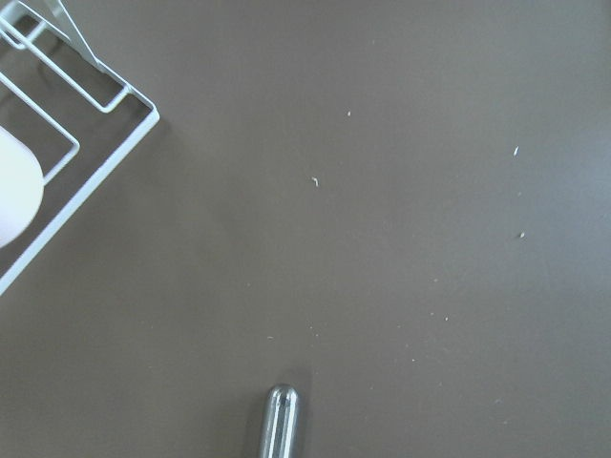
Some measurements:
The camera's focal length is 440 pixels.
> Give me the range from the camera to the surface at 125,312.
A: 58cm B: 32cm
B
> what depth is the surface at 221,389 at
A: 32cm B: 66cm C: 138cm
A
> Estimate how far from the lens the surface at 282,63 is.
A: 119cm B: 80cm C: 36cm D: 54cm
C
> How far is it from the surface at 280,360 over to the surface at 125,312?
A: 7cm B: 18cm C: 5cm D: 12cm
D
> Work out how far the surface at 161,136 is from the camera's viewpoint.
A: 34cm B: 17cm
A
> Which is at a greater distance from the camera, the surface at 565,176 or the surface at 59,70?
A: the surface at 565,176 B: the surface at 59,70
A
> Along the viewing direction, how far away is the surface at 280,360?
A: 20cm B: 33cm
B
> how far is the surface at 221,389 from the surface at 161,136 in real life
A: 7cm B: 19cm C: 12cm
B
